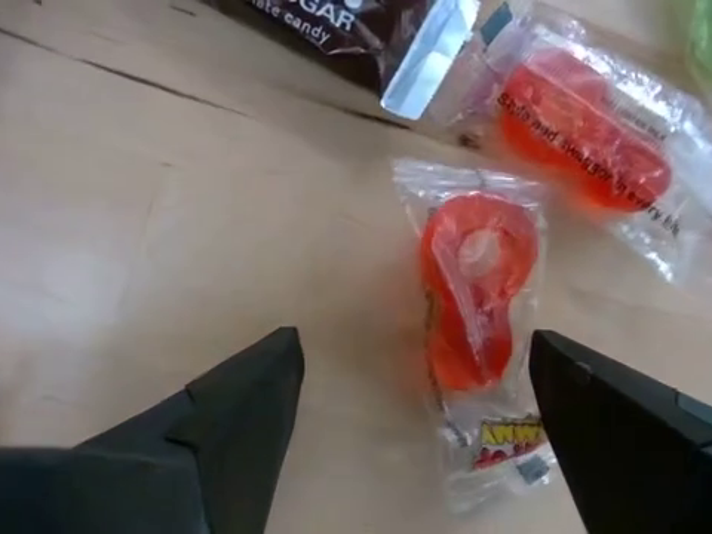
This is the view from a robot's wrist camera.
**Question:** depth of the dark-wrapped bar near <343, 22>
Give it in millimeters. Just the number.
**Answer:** 96

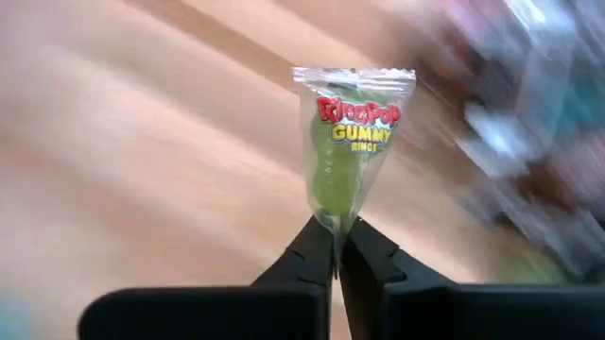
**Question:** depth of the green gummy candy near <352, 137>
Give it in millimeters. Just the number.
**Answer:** 89

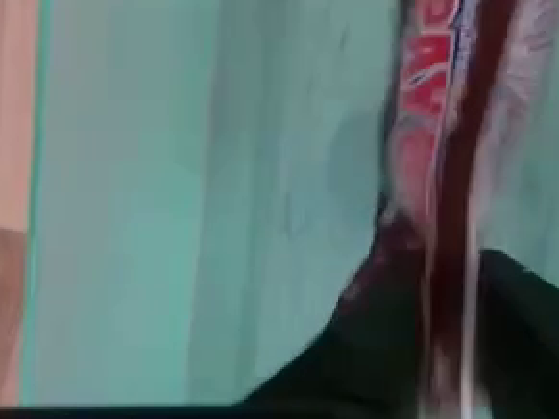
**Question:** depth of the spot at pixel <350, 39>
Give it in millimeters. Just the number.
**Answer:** 171

